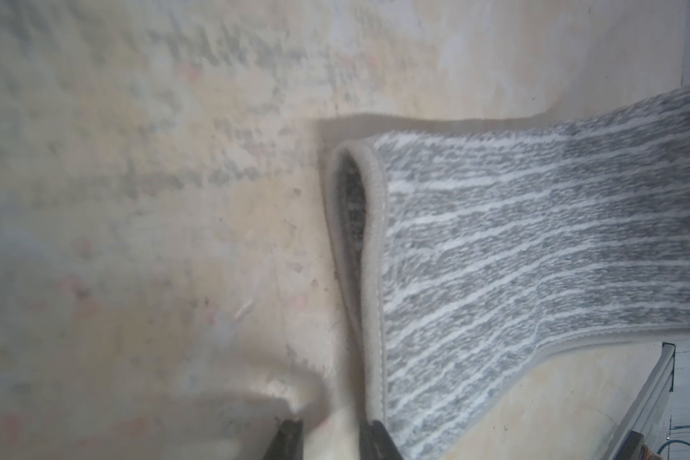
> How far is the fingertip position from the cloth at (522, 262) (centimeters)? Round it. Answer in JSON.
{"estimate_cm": 13}
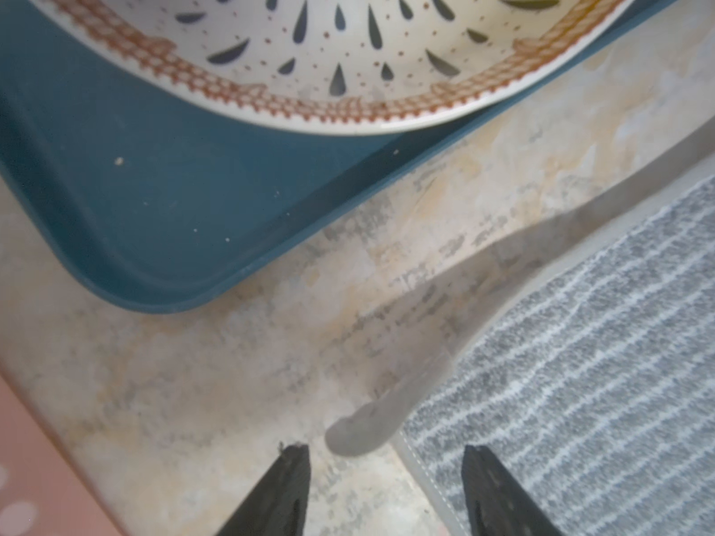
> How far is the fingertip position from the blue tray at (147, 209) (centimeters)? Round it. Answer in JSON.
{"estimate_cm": 11}
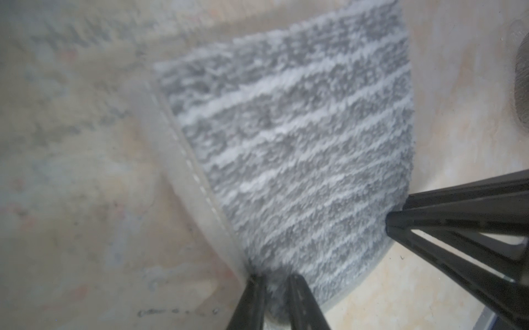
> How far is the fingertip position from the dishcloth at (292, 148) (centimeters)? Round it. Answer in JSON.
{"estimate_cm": 6}
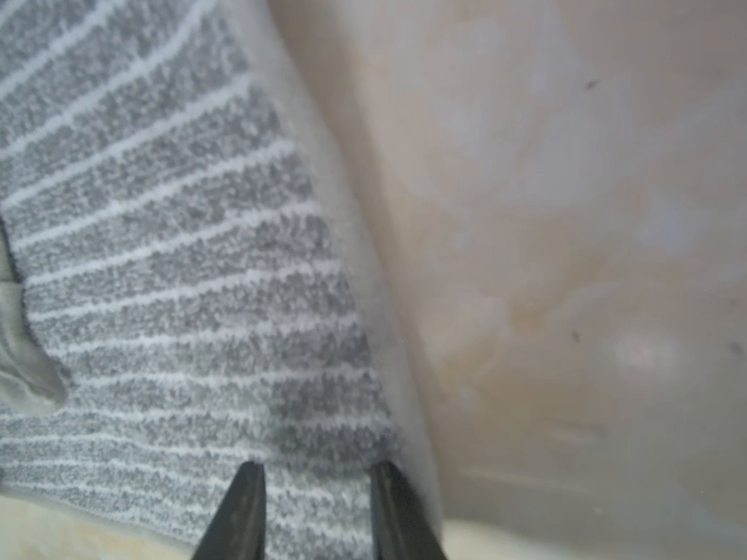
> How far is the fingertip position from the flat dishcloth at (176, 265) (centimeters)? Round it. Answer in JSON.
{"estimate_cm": 6}
